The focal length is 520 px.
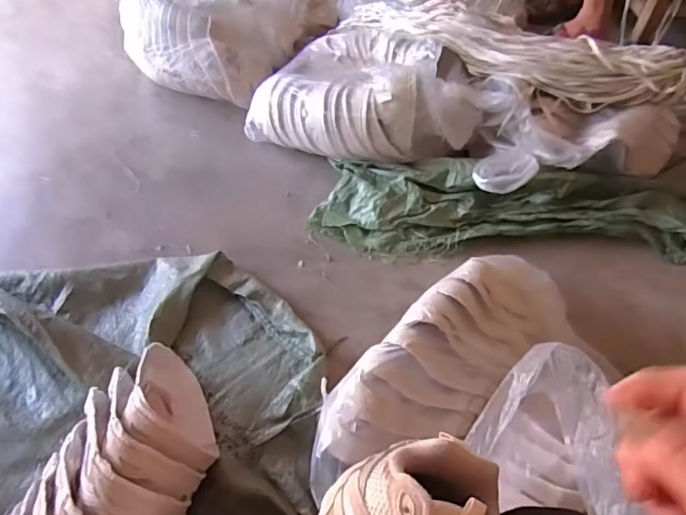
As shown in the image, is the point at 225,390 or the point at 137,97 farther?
the point at 137,97

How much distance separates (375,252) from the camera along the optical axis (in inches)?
39.29

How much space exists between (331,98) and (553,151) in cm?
44.6

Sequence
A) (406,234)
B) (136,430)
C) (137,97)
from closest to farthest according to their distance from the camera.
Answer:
(136,430) → (406,234) → (137,97)

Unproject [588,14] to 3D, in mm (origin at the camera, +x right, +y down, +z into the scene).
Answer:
(663, -656, 1424)

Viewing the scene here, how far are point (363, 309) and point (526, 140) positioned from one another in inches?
18.74

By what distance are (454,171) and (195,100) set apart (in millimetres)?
660

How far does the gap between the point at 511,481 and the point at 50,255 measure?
0.842 m

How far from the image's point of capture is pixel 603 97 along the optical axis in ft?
3.436

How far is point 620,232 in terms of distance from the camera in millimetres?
1047

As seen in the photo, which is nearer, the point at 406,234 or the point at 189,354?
the point at 189,354

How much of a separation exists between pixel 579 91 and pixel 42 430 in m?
1.116

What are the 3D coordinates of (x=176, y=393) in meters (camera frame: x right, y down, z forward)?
(-0.250, 0.204, 0.781)

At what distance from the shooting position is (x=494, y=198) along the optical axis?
1.110 metres

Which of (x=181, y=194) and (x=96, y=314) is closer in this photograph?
(x=96, y=314)

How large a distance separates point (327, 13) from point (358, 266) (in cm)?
75.8

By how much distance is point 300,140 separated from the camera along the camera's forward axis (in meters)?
1.104

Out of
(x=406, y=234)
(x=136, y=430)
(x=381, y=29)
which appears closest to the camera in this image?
(x=136, y=430)

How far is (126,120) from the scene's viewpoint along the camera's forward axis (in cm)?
123.6

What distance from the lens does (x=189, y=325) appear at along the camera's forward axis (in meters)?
0.871

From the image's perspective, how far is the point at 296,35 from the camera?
4.359 ft

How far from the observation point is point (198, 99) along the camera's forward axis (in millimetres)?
1277

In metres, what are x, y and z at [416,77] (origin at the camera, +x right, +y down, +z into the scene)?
(0.138, -0.337, 0.980)
